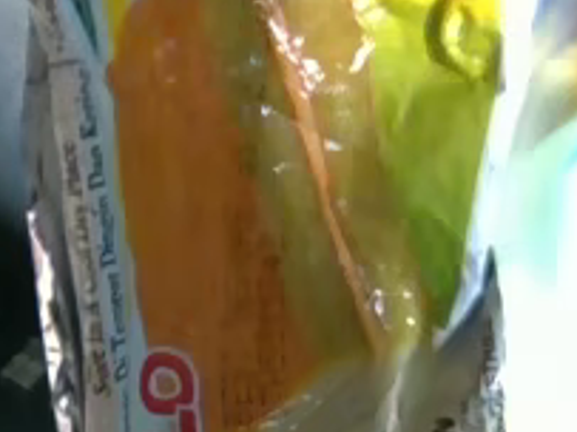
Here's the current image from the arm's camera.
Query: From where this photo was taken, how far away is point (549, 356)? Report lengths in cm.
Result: 33.3 cm
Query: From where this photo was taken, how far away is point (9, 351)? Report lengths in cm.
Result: 22.3 cm
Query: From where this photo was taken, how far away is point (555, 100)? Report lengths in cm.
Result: 39.1 cm
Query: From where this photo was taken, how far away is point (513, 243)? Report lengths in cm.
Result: 32.8 cm
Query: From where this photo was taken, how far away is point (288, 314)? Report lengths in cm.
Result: 10.6 cm
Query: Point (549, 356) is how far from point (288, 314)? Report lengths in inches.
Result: 9.7 in
